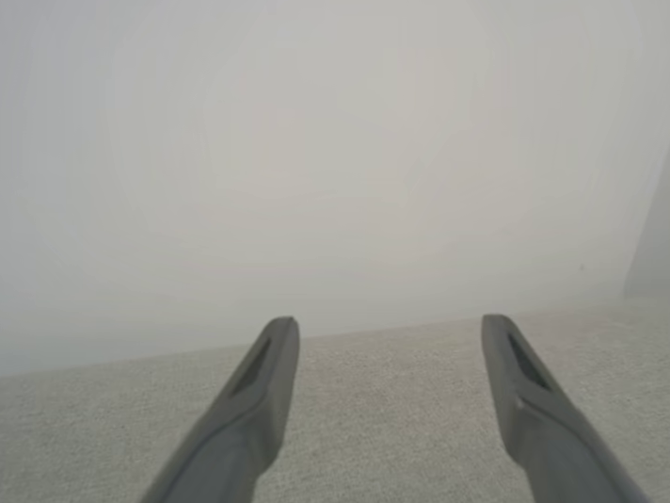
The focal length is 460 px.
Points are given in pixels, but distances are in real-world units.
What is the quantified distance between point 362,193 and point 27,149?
31.8 cm

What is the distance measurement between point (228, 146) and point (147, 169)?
0.079m

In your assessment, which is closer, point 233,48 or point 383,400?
point 383,400

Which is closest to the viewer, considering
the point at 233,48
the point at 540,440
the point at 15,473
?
the point at 540,440

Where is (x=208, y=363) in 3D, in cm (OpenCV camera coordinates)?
(-8.9, 8.0, 34.7)

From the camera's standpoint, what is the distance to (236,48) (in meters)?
0.448

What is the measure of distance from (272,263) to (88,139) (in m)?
0.211

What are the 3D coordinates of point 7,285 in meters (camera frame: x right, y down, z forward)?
(-0.313, 0.033, 0.483)

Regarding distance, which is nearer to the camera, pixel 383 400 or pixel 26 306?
pixel 383 400

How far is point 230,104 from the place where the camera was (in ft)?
1.529

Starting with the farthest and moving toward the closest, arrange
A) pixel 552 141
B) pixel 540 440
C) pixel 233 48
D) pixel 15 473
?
pixel 552 141 > pixel 233 48 > pixel 15 473 > pixel 540 440

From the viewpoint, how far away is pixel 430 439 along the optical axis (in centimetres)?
25.1

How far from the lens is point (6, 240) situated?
18.38 inches

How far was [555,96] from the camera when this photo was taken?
546 millimetres

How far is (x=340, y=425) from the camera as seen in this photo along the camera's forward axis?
0.873 feet

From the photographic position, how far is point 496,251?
608mm

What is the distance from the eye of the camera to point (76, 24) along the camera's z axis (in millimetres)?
413

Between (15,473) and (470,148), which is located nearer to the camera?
(15,473)

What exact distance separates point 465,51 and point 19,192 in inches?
18.28

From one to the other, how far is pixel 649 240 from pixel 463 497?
0.642m

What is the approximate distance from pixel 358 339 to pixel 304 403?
9.3 centimetres

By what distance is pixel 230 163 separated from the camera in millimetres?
487

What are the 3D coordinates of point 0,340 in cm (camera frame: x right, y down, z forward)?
(-33.3, 8.9, 50.1)
